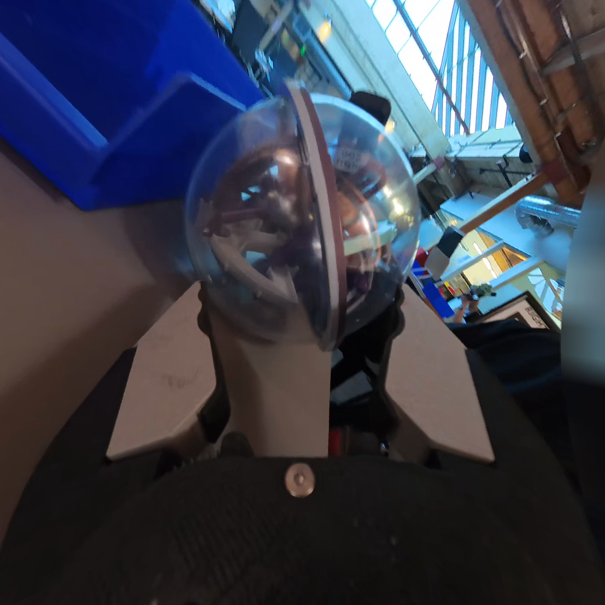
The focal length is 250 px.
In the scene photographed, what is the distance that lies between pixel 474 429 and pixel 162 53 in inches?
19.25

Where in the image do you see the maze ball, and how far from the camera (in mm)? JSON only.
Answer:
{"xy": [301, 216], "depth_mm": 107}

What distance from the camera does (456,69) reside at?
16.322 ft

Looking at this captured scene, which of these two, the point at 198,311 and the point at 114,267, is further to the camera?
the point at 114,267

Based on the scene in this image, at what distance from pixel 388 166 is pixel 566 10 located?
476.6cm

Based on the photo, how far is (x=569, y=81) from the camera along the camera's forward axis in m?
3.065

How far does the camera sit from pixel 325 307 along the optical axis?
110mm

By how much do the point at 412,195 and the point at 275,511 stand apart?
0.461ft

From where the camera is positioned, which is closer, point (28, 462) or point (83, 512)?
point (83, 512)

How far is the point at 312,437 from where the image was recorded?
0.194 metres

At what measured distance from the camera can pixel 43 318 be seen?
110 millimetres

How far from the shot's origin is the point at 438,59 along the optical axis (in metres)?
4.996

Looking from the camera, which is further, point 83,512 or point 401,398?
point 401,398

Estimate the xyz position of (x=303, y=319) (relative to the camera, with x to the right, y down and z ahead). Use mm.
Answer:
(1, 8, 121)

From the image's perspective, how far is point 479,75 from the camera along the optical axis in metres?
4.737

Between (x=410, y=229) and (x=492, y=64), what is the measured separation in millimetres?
4885

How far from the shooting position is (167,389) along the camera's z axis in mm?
72

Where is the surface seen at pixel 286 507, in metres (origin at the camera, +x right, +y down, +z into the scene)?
(-0.003, 0.037, 0.046)
